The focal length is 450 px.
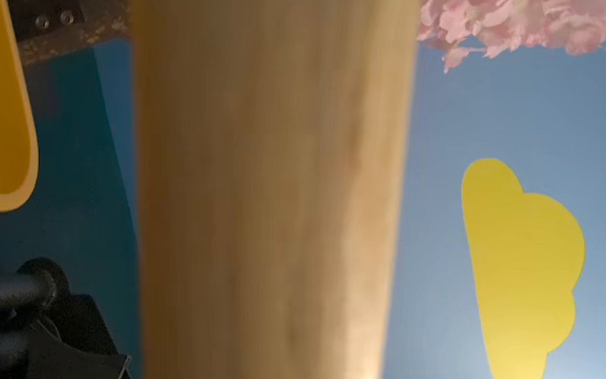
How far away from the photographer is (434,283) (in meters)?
0.707

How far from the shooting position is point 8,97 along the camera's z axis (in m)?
0.223

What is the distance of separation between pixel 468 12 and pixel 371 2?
32.0cm

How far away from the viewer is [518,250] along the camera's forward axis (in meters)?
0.720

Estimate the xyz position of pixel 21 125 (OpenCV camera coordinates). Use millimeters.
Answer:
(-149, -31, 223)

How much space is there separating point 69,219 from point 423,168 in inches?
20.01

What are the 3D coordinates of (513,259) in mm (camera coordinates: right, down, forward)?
(312, 103, 719)

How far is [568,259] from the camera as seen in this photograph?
28.53 inches

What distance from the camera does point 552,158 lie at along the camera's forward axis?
73.0 centimetres

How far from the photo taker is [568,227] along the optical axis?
727 mm

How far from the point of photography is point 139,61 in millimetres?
52

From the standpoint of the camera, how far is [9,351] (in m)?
0.232

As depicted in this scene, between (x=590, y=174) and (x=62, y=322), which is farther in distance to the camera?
(x=590, y=174)

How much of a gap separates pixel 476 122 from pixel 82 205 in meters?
0.569

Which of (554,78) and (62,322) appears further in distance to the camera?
(554,78)

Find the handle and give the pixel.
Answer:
(272, 209)

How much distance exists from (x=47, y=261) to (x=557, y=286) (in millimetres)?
707

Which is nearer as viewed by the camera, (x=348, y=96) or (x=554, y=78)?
(x=348, y=96)
